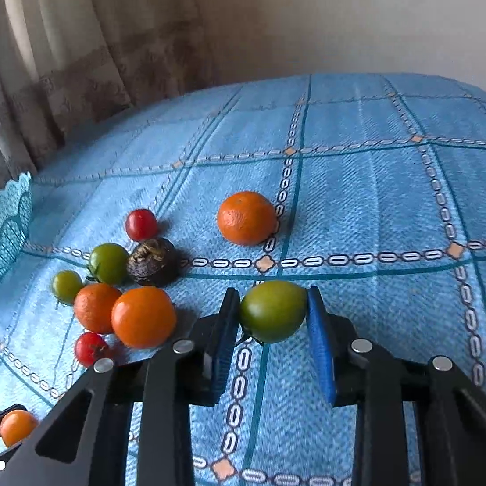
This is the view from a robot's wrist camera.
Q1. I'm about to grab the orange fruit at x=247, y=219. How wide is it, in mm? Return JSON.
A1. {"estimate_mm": 40}

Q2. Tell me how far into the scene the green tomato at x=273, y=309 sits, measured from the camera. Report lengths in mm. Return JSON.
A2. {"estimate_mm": 109}

